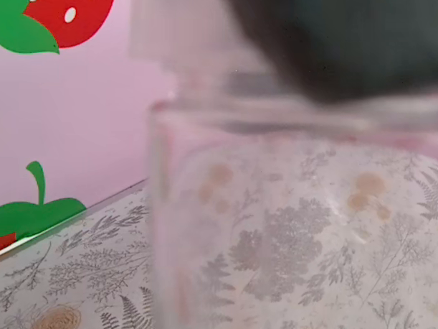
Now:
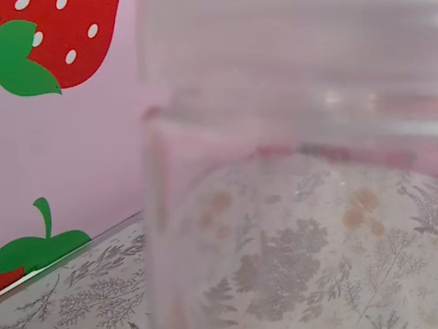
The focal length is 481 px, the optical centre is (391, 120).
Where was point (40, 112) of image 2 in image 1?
[36, 71]
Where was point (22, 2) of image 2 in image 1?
out of view
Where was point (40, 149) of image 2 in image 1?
[35, 110]
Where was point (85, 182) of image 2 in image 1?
[81, 148]
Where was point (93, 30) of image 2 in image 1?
out of view
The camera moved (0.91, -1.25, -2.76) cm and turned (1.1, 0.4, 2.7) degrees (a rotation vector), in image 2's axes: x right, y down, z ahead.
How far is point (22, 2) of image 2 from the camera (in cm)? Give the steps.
In image 1: out of view, so can't triangulate
Depth ≈ 48.6 cm
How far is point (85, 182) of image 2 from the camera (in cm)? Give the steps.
In image 1: (81, 148)
Lens distortion: small, but non-square pixels can throw off triangulation
Depth ≈ 58.6 cm
